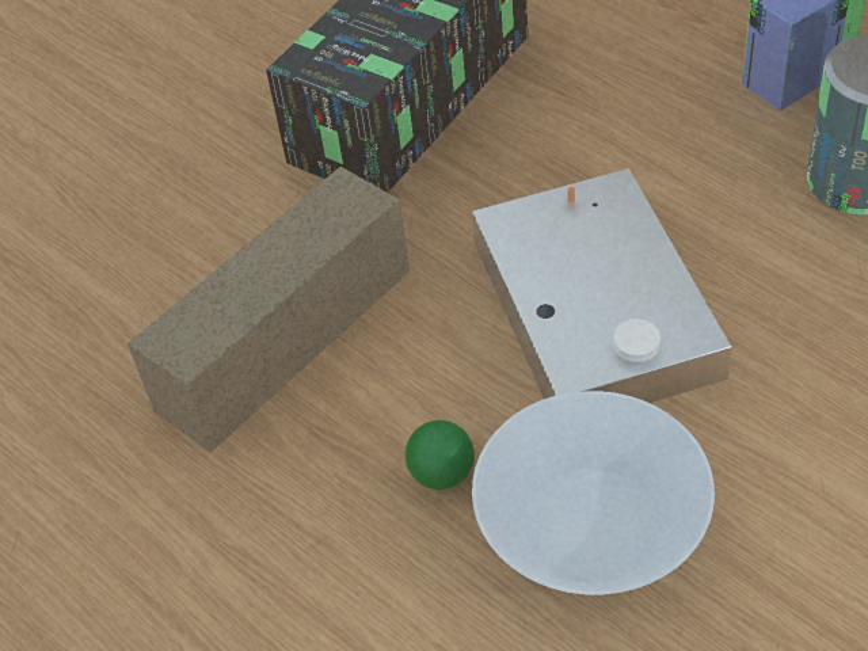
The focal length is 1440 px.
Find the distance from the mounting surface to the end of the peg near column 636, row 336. 0.007 m
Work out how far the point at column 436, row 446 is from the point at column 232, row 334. 0.145 m
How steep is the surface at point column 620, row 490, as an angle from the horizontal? 0°
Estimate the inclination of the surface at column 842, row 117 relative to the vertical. 0°
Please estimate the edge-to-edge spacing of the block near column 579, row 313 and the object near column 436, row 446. 0.058 m
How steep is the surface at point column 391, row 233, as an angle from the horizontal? 90°
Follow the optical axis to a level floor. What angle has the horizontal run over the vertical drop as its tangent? 40°
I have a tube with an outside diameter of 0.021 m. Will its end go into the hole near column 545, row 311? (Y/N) N
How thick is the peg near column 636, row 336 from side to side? 0.029 m
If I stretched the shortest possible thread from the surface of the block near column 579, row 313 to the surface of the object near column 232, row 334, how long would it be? 0.051 m
